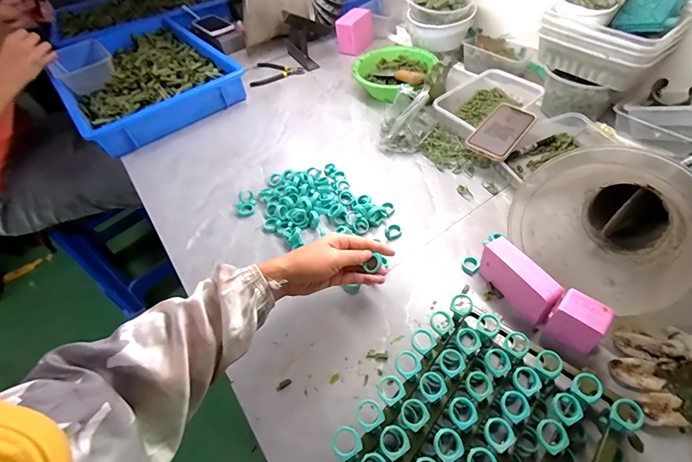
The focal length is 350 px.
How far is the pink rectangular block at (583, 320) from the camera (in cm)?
43.2
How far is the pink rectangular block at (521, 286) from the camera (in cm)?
47.3
